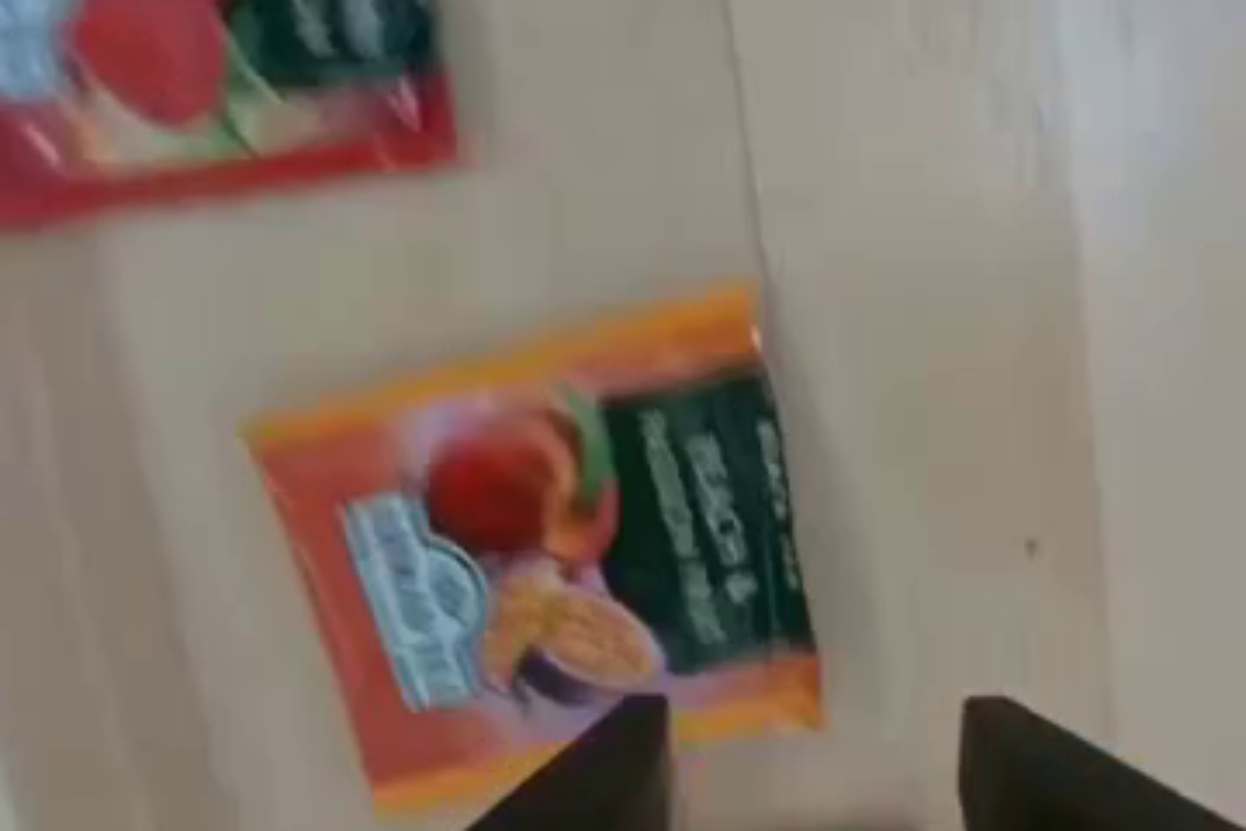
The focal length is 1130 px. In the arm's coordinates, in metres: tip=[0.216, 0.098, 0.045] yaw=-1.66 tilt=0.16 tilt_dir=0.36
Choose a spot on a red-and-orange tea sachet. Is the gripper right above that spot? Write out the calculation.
Red-and-orange tea sachet: pixel (534, 500)
Going straight down, the gripper lands at: (811, 580)
Gap right in the image ≈ -0.041 m
Gap up in the image ≈ 0.011 m
Image right, in the arm's axes = (cos(yaw), sin(yaw)) = (cos(-1.66), sin(-1.66)) = (-0.089, -0.996)
Image up, in the arm's axes = (-sin(yaw), cos(yaw)) = (0.996, -0.089)
Move = gap right · image right + gap up · image up = -0.041 · (-0.089, -0.996) + 0.011 · (0.996, -0.089) = (0.015, 0.040) m
New position = tip + move = (0.216, 0.098) + (0.015, 0.040) = (0.231, 0.138) m
Distance to move = √(0.015² + 0.040²) = 0.043 m
Lined up (within 0.02 m)? 0.043 ≥ 0.02, so no
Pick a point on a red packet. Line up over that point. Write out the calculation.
Red packet: pixel (178, 53)
Going straight down, the gripper lands at: (811, 580)
Gap right in the image ≈ -0.090 m
Gap up in the image ≈ 0.074 m
Image right, in the arm's axes = (cos(yaw), sin(yaw)) = (cos(-1.66), sin(-1.66)) = (-0.089, -0.996)
Image up, in the arm's axes = (-sin(yaw), cos(yaw)) = (0.996, -0.089)
Move = gap right · image right + gap up · image up = -0.090 · (-0.089, -0.996) + 0.074 · (0.996, -0.089) = (0.082, 0.083) m
New position = tip + move = (0.216, 0.098) + (0.082, 0.083) = (0.298, 0.181) m
Distance to move = √(0.082² + 0.083²) = 0.117 m
Lined up to begin with (within 0.02 m)? 0.117 ≥ 0.02, so no
